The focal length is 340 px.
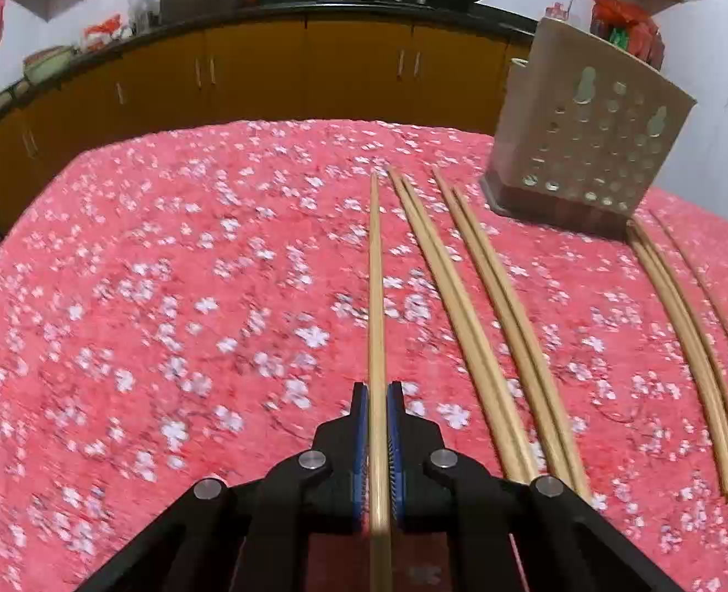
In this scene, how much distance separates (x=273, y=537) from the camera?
1.91 inches

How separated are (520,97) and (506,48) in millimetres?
1235

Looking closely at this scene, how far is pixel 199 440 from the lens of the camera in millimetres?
111

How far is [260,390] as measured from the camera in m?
0.128

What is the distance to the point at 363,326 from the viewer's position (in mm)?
152

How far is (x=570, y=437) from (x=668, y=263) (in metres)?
0.230

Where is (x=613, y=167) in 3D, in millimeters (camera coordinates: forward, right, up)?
(179, 173, 92)

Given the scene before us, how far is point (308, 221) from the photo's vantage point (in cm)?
20.0

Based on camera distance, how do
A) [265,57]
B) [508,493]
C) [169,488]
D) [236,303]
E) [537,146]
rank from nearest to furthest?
1. [508,493]
2. [169,488]
3. [236,303]
4. [537,146]
5. [265,57]

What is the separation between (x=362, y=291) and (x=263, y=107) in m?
1.259

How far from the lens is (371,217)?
20.4 cm

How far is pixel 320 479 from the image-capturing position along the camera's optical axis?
67 mm

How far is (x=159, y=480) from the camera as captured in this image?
0.321 ft

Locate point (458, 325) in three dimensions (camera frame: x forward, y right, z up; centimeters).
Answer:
(15.2, 4.3, -1.3)

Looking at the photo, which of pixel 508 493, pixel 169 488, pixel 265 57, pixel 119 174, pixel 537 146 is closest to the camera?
pixel 508 493

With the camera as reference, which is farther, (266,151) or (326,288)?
(266,151)

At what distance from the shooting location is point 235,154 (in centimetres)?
25.8

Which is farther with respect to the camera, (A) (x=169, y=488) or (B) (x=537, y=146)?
(B) (x=537, y=146)

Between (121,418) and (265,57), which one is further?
(265,57)

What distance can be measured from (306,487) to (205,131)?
347 millimetres

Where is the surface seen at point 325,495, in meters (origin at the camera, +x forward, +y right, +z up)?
(0.063, -0.009, -0.042)

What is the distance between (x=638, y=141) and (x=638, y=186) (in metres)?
0.042

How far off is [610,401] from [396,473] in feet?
0.419
